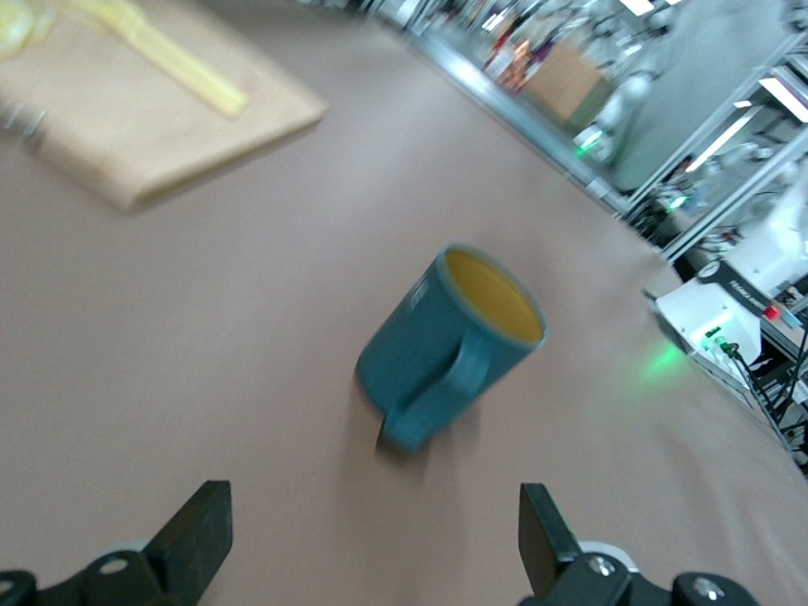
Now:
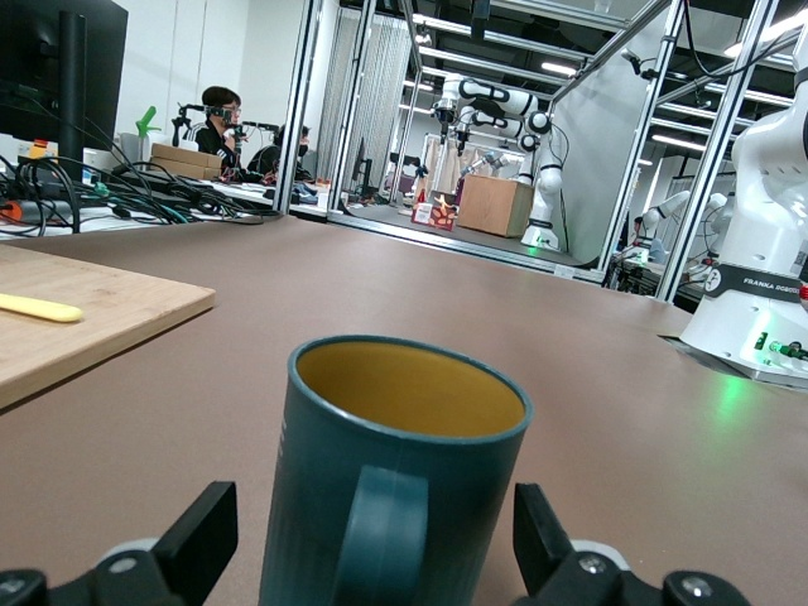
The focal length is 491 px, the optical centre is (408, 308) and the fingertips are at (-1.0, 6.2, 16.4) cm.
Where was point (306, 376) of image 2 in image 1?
[447, 263]
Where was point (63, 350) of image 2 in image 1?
[219, 147]
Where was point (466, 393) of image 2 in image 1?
[517, 305]
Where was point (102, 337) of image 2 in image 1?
[246, 140]
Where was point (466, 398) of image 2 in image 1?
[516, 308]
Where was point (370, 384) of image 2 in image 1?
[468, 278]
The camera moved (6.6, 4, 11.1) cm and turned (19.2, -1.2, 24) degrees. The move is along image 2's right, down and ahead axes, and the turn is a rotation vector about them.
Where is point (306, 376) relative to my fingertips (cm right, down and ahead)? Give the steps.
In image 1: (447, 263)
Lens distortion: small
Without the rotation = (447, 263) rotated by (-19.2, 1.2, -24) degrees = (471, 410)
Disparity in x = 471 − 306 = 165 px
Pixels from centre = 471 − 408 = 63 px
Depth = (focal length × move right − pixels from centre × move ahead) ÷ disparity = (491 × 6.6 − 63 × 11.1) ÷ 165 = (3240.6 − 699.3) ÷ 165 = 2541.3 ÷ 165 = 15.4 cm
Right of the camera = (x − centre x) × depth ÷ focal length = (306 − 408) × 15.4 ÷ 491 = -3.2 cm
Down from the camera = (y − centre y) × depth ÷ focal length = (376 − 308) × 15.4 ÷ 491 = 2.1 cm
Offset = (right, down, depth) − fingertips = (-3.2, 2.1, 15.4) − (-1.0, 6.2, 16.4) = (-2.2, -4.1, -1.0) cm
Would the fingertips close on that exact spot? no
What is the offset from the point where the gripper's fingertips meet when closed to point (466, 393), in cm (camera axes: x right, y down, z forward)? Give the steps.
In image 1: (517, 305)
Lens distortion: small
Without the rotation = (517, 305) rotated by (-19.2, 1.2, -24) degrees = (556, 421)
Disparity in x = 556 − 466 = 90 px
Pixels from centre = 556 − 408 = 148 px
Depth = (focal length × move right − pixels from centre × move ahead) ÷ disparity = (491 × 6.6 − 148 × 11.1) ÷ 90 = (3240.6 − 1642.8) ÷ 90 = 1597.8 ÷ 90 = 17.8 cm
Right of the camera = (x − centre x) × depth ÷ focal length = (466 − 408) × 17.8 ÷ 491 = 2.1 cm
Down from the camera = (y − centre y) × depth ÷ focal length = (393 − 308) × 17.8 ÷ 491 = 3.1 cm
Offset = (right, down, depth) − fingertips = (2.1, 3.1, 17.8) − (-1.0, 6.2, 16.4) = (3.1, -3.1, 1.4) cm
Would the fingertips close on that exact spot? no
